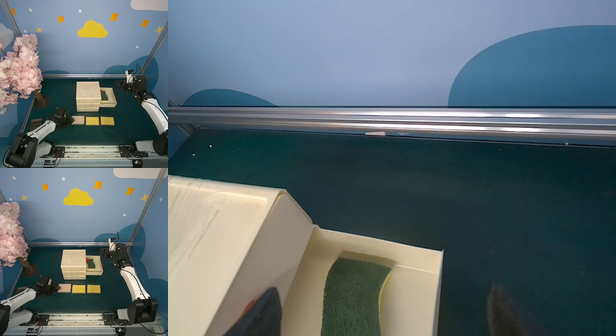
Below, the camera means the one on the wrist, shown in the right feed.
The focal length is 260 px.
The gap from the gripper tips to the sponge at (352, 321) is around 22 cm.
